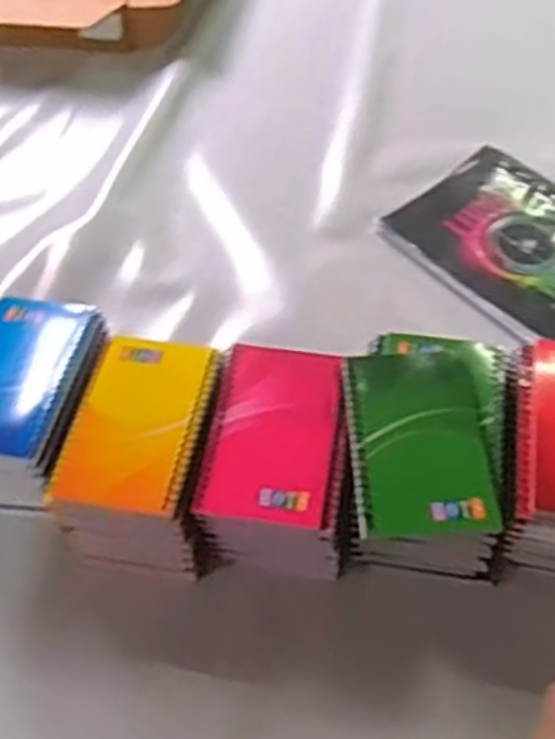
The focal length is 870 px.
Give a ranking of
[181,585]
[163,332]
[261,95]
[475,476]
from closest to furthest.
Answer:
[475,476]
[181,585]
[163,332]
[261,95]

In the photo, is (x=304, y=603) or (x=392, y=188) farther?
(x=392, y=188)

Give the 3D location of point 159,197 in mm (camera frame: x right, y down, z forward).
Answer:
(-115, -166, 821)

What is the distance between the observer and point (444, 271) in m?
0.758

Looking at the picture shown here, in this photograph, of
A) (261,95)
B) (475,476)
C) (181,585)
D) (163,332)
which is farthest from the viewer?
(261,95)

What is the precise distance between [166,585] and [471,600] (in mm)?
200

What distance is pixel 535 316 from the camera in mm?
720

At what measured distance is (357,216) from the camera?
79.6 centimetres

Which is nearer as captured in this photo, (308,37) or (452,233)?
(452,233)

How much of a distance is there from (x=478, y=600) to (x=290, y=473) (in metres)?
0.144

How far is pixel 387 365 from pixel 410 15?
0.554m

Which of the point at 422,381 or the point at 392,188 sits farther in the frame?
the point at 392,188

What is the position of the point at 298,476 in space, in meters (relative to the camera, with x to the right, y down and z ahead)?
(0.013, 0.066, 0.573)

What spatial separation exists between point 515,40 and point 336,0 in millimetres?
218

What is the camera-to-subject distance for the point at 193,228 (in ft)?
2.637

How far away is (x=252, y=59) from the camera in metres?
0.936

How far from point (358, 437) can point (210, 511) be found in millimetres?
104

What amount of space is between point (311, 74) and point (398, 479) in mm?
533

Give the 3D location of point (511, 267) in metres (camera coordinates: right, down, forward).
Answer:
(0.201, -0.090, 0.751)

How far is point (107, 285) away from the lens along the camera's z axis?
0.772 metres

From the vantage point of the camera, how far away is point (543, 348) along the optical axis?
2.012 ft

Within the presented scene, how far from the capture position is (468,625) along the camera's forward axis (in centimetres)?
58.2

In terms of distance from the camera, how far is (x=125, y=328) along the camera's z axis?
74.7 centimetres
